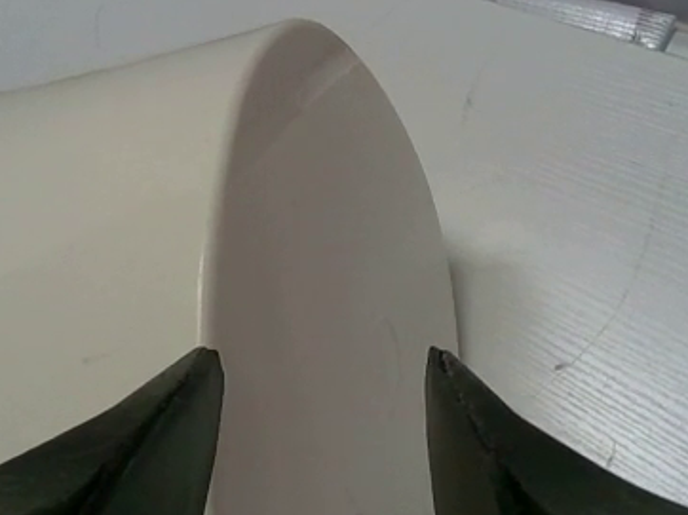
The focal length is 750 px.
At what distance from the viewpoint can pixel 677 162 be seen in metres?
0.38

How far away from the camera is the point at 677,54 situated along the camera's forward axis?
415mm

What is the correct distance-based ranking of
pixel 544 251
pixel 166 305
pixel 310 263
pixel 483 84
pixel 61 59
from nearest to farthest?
pixel 166 305
pixel 310 263
pixel 544 251
pixel 483 84
pixel 61 59

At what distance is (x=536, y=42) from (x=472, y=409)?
37.5 centimetres

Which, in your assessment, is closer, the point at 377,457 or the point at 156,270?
the point at 156,270

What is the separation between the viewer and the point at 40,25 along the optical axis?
0.63 meters

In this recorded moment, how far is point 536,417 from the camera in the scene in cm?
36.4

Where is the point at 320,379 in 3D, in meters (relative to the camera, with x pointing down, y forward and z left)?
(0.032, 0.194, 0.006)

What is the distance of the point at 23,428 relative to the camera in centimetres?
16.8

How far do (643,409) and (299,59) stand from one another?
241 mm

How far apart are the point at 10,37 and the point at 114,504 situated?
2.142 ft

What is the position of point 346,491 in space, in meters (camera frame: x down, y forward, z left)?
(0.063, 0.198, -0.001)

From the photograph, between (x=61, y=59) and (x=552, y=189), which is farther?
(x=61, y=59)

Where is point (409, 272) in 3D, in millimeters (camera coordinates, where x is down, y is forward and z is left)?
(6, 262, -23)

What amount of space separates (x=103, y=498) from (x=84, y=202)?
0.12m

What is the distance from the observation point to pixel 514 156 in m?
0.42

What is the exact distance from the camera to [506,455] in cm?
9.1

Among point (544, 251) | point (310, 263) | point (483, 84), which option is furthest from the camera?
point (483, 84)

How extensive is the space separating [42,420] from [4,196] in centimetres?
6.3

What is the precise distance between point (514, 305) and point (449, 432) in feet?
0.92

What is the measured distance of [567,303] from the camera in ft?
1.24

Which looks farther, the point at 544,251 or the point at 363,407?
the point at 544,251

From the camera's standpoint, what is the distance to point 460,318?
15.68 inches
